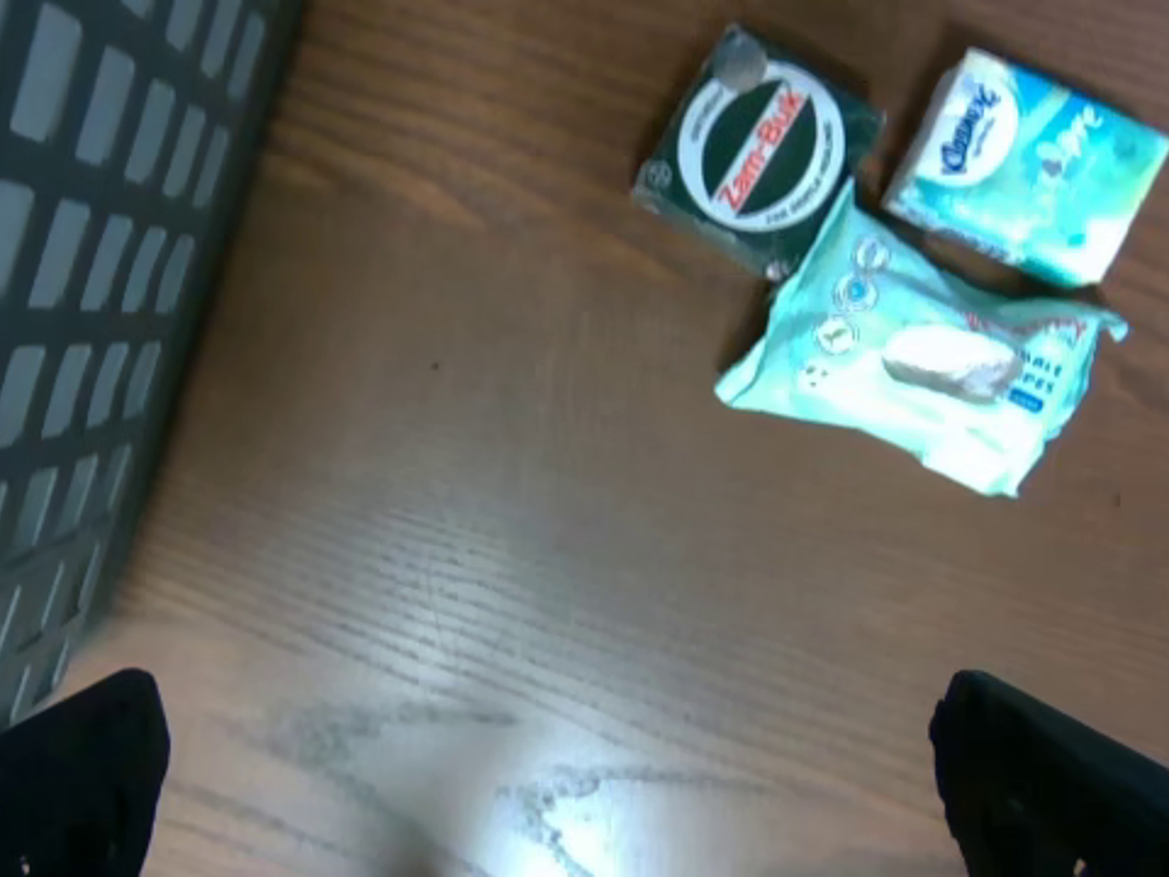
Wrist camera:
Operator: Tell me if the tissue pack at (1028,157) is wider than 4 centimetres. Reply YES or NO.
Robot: YES
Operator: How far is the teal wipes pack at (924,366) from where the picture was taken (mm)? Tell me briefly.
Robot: Measured from the camera, the teal wipes pack at (924,366) is 272 millimetres away.
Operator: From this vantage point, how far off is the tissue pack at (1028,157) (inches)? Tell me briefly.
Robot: Seen from the camera, the tissue pack at (1028,157) lies at a depth of 10.1 inches.
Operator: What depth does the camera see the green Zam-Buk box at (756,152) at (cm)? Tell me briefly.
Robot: The camera sees the green Zam-Buk box at (756,152) at a depth of 26.6 centimetres.
